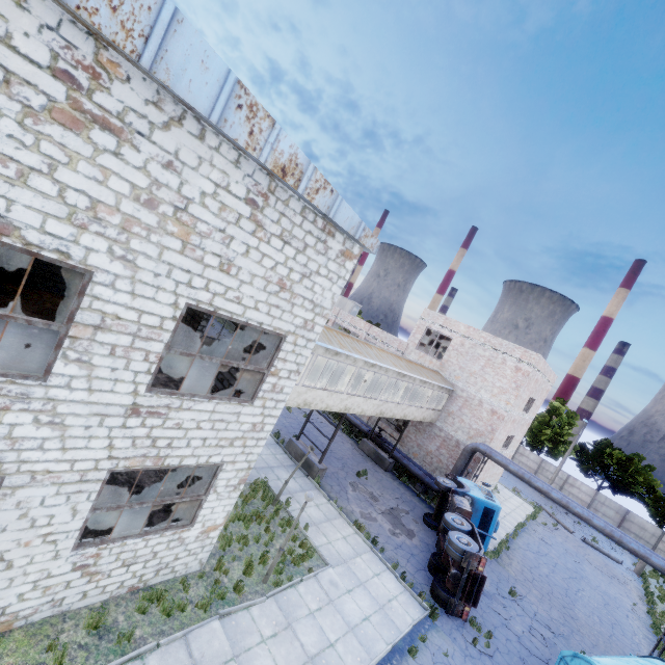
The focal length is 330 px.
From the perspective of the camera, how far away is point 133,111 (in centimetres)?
509

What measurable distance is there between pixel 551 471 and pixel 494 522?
1144 inches

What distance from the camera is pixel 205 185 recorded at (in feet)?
20.2

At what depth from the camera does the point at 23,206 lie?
4.71 meters

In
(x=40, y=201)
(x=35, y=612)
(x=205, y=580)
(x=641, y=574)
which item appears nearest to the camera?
(x=40, y=201)

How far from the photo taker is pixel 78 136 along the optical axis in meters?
4.80

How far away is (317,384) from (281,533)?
7.59 metres

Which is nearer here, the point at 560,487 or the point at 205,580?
the point at 205,580

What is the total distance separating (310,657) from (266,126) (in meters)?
13.4

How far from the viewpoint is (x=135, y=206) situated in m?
5.57

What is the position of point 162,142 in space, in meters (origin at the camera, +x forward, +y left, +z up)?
(5.48, 2.80, 3.12)

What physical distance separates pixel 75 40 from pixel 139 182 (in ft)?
5.85

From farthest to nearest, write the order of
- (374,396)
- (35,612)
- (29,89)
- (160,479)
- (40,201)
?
(374,396), (160,479), (35,612), (40,201), (29,89)

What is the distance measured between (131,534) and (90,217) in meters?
7.56

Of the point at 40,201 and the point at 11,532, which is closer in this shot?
the point at 40,201

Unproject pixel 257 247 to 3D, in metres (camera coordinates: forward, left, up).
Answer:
(7.33, 1.66, 1.87)

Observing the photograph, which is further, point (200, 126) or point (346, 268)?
point (346, 268)

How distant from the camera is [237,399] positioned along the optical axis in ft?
28.6

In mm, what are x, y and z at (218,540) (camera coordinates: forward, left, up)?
(11523, 3943, -7220)

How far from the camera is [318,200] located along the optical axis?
24.7ft

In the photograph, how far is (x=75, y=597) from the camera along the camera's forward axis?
7789mm

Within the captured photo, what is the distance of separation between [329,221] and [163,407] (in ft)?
19.2

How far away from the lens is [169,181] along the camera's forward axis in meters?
5.76
